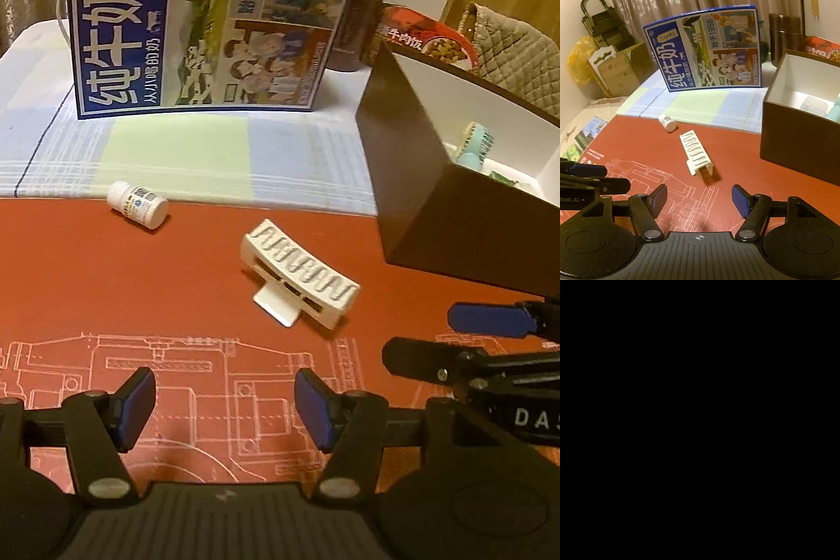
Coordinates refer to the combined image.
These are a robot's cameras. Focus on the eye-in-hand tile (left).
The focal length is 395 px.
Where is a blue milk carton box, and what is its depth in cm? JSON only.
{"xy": [205, 30], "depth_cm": 32.8}
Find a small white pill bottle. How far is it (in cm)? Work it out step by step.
Pixel: (139, 205)
Opposite edges: (128, 219), (145, 188)
Size in the image = √((145 − 128)² + (219 − 188)²) = 35 px
Real size ≈ 2.8 cm
Depth = focal length × real size ÷ size in the image = 395 × 2.8 ÷ 35 = 31.6 cm
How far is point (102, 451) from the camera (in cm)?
7.3
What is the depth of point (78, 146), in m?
0.361
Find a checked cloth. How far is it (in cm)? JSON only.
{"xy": [184, 156], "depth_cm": 36.9}
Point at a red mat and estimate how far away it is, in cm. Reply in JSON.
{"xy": [25, 283], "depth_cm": 27.2}
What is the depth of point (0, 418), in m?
0.079
